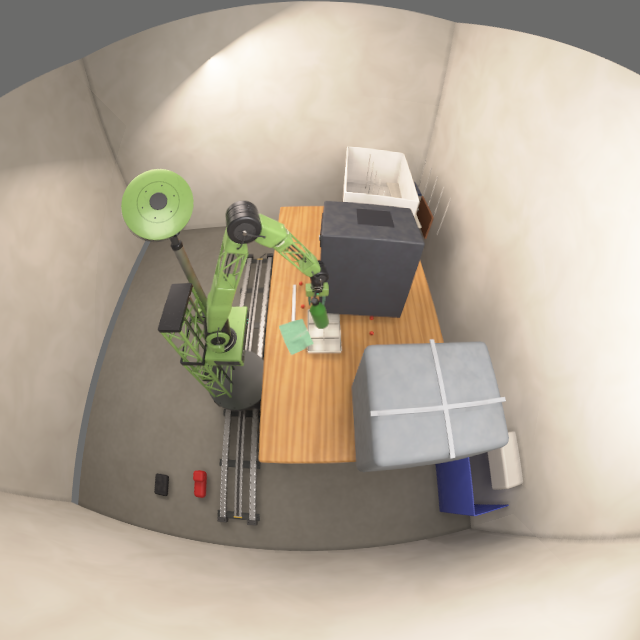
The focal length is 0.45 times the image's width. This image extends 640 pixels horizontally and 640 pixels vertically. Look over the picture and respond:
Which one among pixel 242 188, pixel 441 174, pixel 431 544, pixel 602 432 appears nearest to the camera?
pixel 602 432

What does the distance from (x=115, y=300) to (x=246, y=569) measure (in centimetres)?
297.1

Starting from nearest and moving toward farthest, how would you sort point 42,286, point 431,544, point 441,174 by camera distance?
1. point 431,544
2. point 42,286
3. point 441,174

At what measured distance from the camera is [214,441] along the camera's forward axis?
2030 mm

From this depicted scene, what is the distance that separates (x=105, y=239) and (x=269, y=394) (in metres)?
2.593

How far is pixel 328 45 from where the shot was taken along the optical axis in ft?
5.397

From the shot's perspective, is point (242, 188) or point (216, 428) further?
point (242, 188)

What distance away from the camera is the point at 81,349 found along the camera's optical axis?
2.107 metres

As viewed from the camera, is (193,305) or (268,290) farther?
(268,290)

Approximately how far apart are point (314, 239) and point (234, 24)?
6.943ft

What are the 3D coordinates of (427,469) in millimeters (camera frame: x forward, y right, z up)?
(1933, 844, -1174)

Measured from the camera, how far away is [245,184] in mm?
2898

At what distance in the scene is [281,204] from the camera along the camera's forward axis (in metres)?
3.167

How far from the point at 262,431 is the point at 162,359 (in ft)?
5.038

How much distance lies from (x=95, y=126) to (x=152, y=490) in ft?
11.584

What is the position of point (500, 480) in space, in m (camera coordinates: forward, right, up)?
(1.283, 1.075, -0.955)

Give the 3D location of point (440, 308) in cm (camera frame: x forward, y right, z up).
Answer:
(259.8, 116.1, 11.1)

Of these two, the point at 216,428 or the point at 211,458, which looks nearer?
the point at 211,458

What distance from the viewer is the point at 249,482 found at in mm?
1873

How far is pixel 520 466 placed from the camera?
1.264 m

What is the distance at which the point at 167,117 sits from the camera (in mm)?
2077

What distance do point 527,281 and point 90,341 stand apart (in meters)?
3.665

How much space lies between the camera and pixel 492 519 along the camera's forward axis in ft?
4.605
